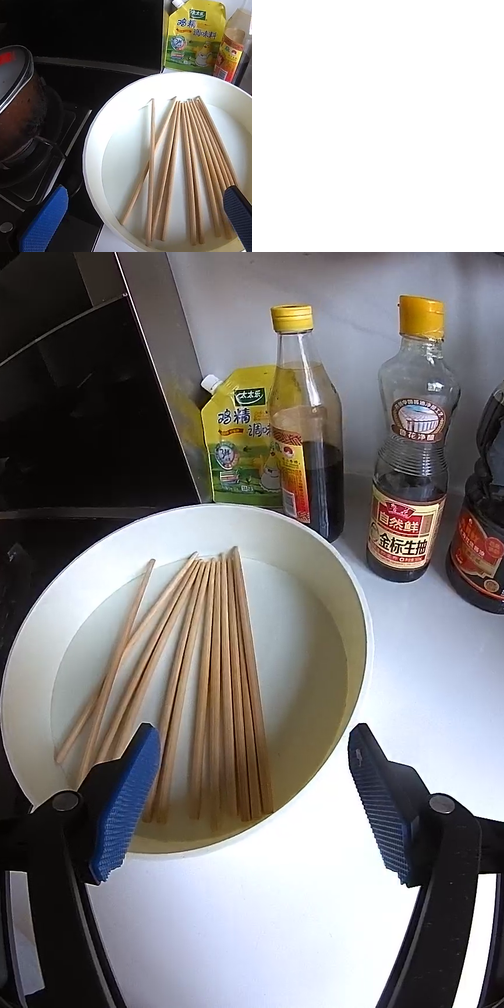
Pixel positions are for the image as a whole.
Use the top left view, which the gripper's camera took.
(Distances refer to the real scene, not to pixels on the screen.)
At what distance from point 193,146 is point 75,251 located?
0.809ft

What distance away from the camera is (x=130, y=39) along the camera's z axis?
39.4 cm

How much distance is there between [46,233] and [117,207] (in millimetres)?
184

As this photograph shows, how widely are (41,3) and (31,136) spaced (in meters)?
0.33

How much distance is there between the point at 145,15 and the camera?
334 millimetres

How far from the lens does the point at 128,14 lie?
1.129 ft

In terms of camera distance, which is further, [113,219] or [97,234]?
[97,234]

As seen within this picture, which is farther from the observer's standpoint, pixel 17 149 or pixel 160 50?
pixel 160 50

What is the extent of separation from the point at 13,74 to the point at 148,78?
0.691ft

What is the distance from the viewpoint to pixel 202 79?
1.044 feet

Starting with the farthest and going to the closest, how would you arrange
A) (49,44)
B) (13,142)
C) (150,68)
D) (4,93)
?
(49,44) → (150,68) → (13,142) → (4,93)

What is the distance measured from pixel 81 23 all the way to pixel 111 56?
10.9cm

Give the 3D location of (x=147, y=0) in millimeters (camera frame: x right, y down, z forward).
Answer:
(34, -232, 307)

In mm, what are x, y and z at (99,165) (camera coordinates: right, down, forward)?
(-40, 59, 289)

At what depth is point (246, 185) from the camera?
0.25m

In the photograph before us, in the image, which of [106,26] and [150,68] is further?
[150,68]

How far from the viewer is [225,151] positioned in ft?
0.92

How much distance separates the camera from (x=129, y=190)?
269 millimetres

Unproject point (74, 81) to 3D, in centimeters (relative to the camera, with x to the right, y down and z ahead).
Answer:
(-12.8, -10.8, 46.0)

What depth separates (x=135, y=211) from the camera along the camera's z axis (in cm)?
25.0

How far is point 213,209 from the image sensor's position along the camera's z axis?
0.23 m

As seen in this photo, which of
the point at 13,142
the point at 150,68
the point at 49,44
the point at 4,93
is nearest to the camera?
the point at 4,93

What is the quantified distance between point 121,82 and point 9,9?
1.323ft
